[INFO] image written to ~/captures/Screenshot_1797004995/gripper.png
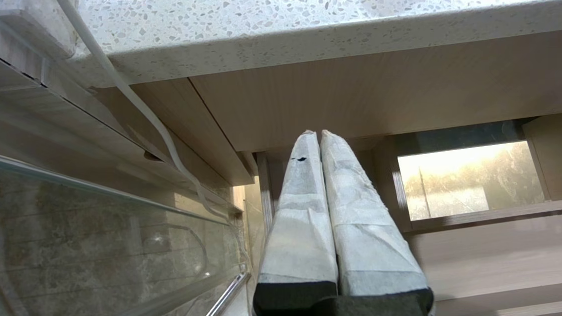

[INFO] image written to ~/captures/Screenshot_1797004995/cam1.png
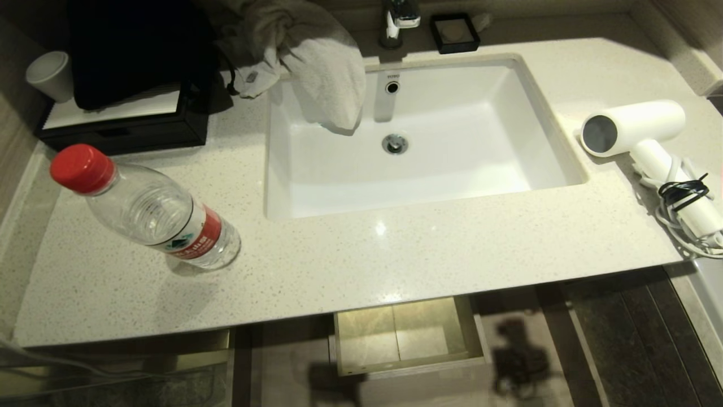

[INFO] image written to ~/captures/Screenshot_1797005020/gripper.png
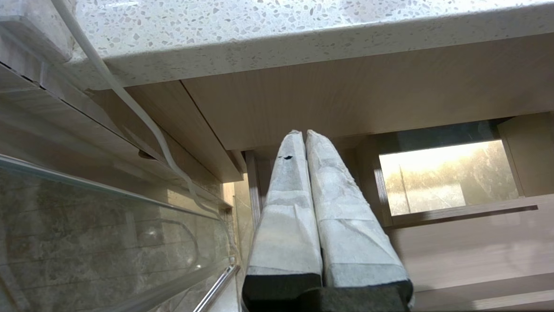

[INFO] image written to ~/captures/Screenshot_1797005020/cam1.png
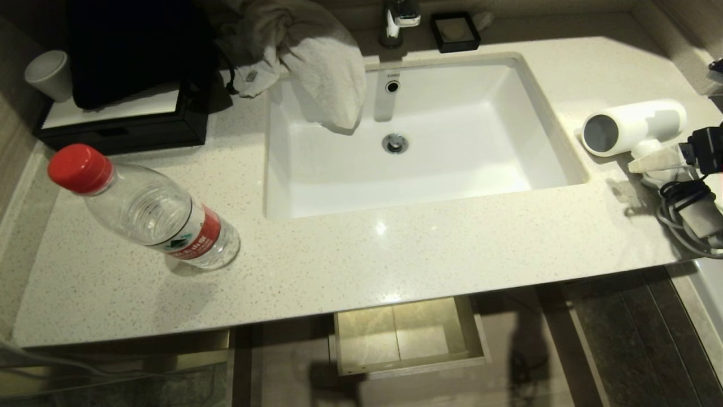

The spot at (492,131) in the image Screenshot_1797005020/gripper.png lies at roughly 33 inches from the camera.
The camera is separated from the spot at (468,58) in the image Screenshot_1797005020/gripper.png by 13 inches.
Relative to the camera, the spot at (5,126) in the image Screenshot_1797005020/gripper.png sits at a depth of 8 inches.
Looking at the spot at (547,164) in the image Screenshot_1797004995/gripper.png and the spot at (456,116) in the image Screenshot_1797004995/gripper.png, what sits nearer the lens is the spot at (456,116) in the image Screenshot_1797004995/gripper.png.
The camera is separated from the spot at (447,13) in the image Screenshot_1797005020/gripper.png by 8 inches.
